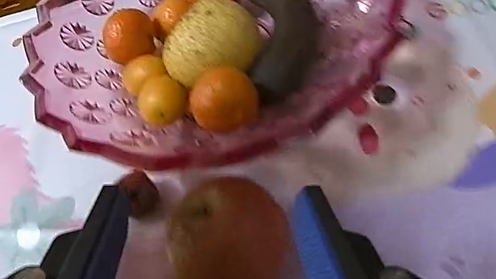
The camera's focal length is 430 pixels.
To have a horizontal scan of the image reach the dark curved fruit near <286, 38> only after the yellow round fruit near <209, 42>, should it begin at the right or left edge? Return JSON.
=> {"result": "left"}
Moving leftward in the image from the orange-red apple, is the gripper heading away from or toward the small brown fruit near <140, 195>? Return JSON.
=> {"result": "toward"}
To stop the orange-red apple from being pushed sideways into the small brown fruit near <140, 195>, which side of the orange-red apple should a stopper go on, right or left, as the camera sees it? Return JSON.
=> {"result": "left"}
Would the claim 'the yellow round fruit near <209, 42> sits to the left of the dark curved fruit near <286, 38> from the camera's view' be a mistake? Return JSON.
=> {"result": "no"}
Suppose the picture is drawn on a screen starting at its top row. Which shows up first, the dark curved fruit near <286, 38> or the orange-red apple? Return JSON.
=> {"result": "the dark curved fruit"}
